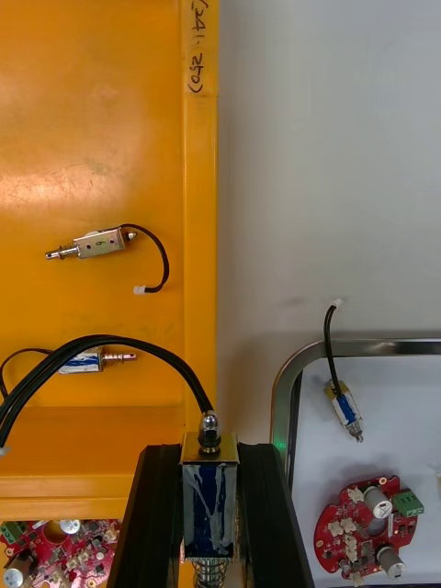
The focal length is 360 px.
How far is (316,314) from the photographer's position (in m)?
0.258

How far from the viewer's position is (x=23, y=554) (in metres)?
0.277

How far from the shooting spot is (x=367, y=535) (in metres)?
0.282

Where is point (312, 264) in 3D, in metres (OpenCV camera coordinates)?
(0.070, -0.014, 0.250)

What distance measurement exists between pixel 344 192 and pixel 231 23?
0.416 ft

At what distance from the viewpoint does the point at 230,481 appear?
91 millimetres

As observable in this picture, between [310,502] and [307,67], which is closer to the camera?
[307,67]

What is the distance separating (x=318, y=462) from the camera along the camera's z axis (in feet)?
0.917

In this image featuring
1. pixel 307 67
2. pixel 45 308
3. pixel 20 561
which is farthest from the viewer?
pixel 20 561

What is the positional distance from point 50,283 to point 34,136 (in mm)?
95

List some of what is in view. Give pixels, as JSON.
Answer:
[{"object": "black cable", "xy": [110, 339]}]

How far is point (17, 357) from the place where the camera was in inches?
10.06

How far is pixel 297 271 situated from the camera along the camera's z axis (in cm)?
25.1

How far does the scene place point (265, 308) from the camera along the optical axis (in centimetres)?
25.6

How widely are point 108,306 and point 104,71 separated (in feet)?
0.491

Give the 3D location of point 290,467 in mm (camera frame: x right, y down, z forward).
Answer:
(61, 141, 278)

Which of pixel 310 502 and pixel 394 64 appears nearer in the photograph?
pixel 394 64

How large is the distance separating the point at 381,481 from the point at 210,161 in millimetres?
272
